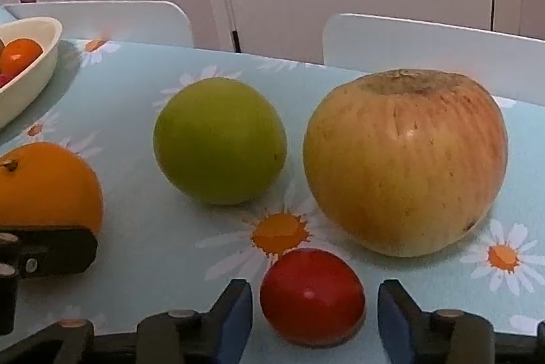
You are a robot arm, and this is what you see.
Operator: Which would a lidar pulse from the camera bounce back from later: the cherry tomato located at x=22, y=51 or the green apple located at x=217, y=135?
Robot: the cherry tomato
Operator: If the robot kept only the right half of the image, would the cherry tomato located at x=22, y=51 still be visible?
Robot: no
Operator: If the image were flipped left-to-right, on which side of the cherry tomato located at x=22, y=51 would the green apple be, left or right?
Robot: left
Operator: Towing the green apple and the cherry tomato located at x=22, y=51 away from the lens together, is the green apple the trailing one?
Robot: yes
